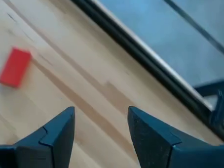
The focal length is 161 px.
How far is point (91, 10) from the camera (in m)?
0.307
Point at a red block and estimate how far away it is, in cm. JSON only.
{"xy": [14, 68], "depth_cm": 25.1}
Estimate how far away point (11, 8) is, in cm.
29.0
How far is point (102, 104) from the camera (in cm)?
28.0
